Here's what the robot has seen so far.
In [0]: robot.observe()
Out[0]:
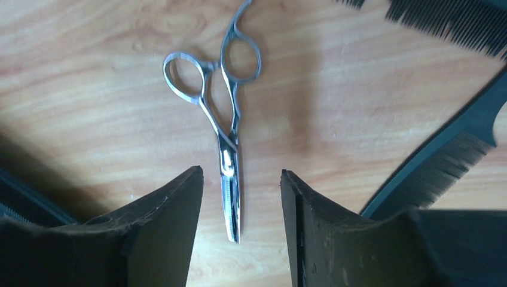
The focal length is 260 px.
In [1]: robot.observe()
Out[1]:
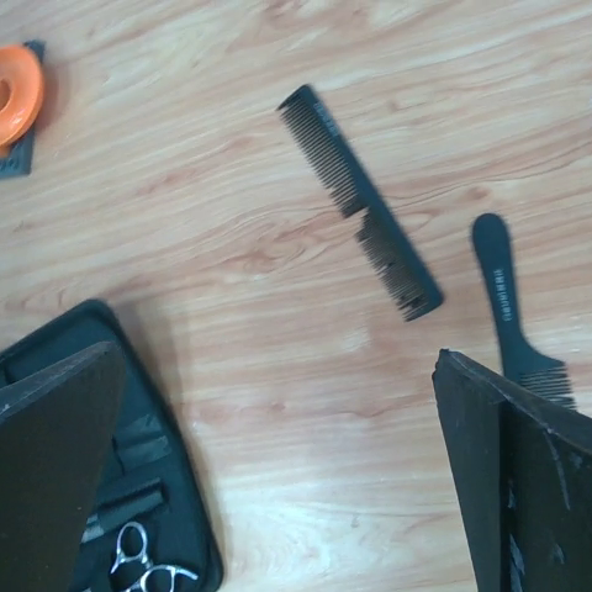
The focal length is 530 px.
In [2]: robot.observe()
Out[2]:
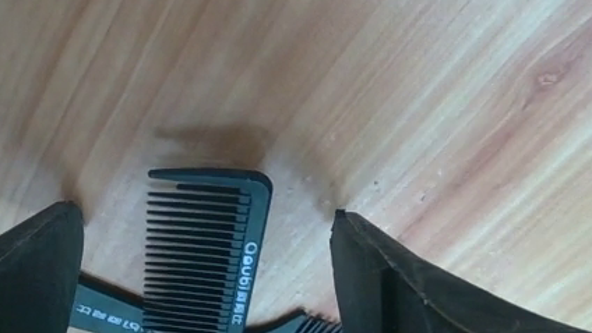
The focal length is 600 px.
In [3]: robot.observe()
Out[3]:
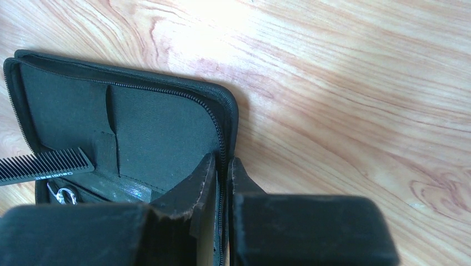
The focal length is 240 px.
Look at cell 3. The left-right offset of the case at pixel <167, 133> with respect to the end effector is 3.9 cm to the left.
